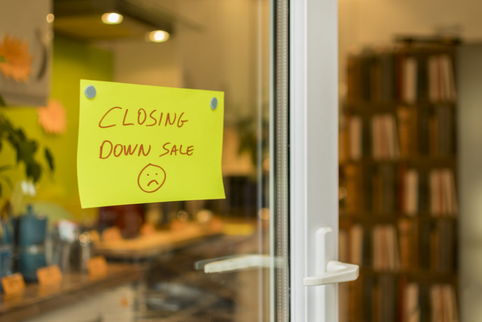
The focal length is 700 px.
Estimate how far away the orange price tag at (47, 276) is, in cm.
197.1
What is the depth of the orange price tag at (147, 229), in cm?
275.0
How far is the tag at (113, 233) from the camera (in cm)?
253.8
